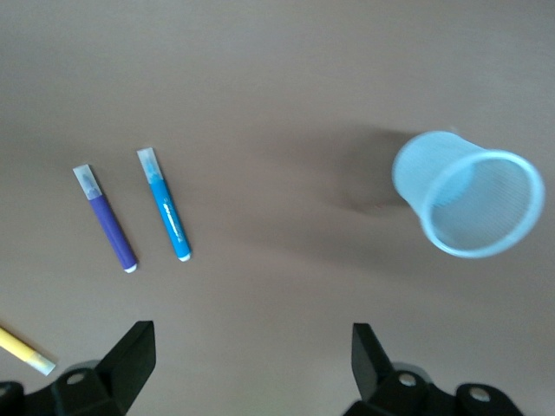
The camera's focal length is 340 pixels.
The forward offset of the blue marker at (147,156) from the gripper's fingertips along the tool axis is 19.3cm.
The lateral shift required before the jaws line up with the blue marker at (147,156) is 12.3cm left.
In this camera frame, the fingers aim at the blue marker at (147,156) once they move up.
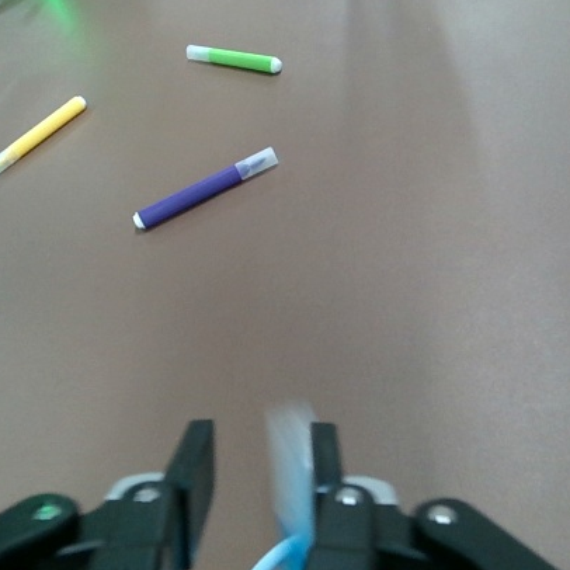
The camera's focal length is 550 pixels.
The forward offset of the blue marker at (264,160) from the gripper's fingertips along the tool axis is 31.7cm.
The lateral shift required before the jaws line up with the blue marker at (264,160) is 1.7cm left.
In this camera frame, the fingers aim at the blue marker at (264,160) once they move up.
